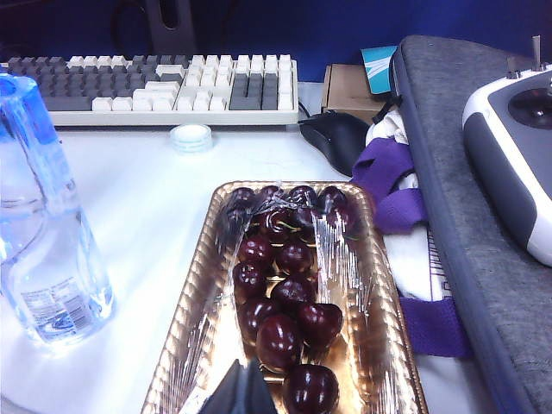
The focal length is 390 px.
Q: How far does the camera sit from the spot at (232, 347)? Use a full sentence.
A: From the viewpoint of this photo, the spot at (232, 347) is 24.2cm away.
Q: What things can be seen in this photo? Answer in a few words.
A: Water bottle, keyboard, mouse, tray of cherries, purple straps, remote controller
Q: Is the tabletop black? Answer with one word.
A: No
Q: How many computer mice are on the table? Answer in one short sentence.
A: There is one computer mouse.
Q: Is the spot at (288, 93) further back in the scene than the spot at (463, 277)?
A: yep
Q: does the bottle at (42, 234) sit closer to the lens than the spot at (135, 246) does
A: yep
